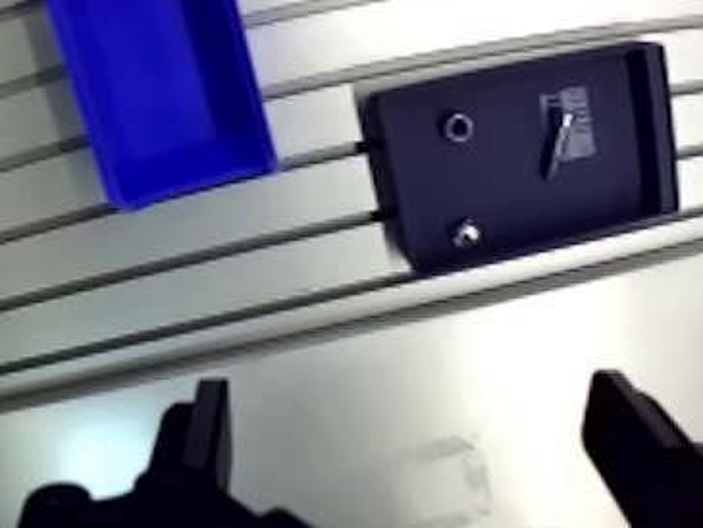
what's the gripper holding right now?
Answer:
nothing, the jaws are empty
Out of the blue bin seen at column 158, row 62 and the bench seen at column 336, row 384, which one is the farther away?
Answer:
The bench.
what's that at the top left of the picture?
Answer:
a blue plastic bin
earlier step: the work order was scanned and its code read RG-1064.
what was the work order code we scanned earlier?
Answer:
RG-1064
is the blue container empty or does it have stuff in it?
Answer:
the part of it in view looks empty.
